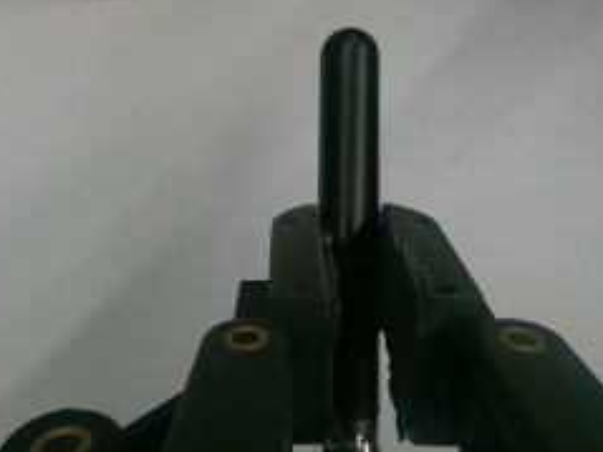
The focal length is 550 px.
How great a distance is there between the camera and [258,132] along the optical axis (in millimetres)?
206

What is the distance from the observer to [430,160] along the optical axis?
8.24 inches

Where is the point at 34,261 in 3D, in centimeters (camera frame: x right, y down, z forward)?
(-9.0, 1.2, 18.3)

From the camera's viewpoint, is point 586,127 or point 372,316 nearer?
point 372,316

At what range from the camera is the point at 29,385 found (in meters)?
0.171

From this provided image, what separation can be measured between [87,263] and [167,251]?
2.7 centimetres

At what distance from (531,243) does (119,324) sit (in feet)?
0.489

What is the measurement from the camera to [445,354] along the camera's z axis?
7.3 centimetres

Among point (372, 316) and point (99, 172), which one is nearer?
point (372, 316)

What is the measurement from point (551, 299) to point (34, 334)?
0.583 ft

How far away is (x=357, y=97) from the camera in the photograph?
0.087 metres

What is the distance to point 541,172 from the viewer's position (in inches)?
8.37

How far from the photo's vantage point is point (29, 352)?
0.571ft

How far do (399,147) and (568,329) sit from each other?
0.089m

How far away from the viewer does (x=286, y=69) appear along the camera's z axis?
21.6 cm

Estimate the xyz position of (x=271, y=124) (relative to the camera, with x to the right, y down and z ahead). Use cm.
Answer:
(-1.2, -3.8, 20.8)

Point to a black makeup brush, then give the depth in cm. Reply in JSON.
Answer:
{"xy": [351, 117], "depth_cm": 8.7}
